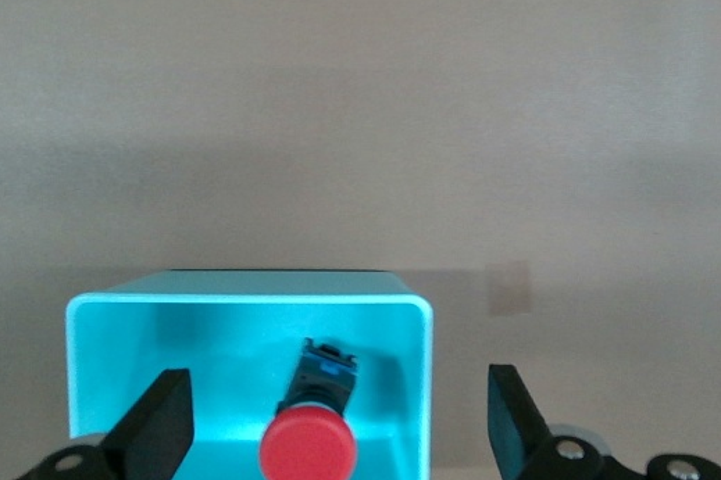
the cyan box seen at (x=235, y=326) horizontal side vs hand:
left
the red button seen at (x=309, y=444) left or right of hand:
left
fingertips to the cyan box seen at (x=235, y=326) along approach axis:
5 inches
